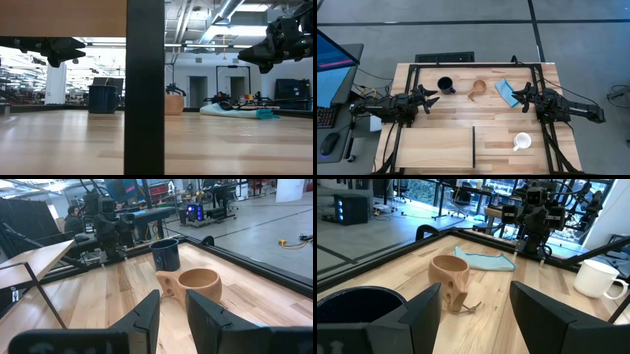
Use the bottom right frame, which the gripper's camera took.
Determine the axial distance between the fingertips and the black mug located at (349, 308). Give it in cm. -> 9.0
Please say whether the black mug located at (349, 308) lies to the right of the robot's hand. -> no
